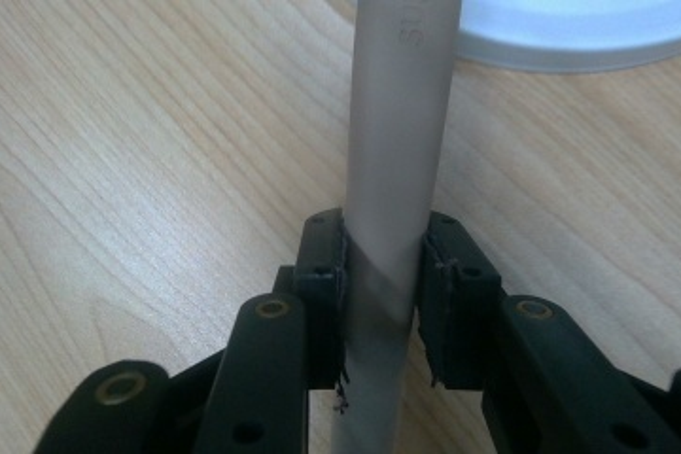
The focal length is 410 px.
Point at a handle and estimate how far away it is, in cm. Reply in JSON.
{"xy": [398, 142], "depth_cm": 7.3}
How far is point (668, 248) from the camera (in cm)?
12.2
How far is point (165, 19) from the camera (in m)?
0.137
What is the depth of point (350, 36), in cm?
13.4
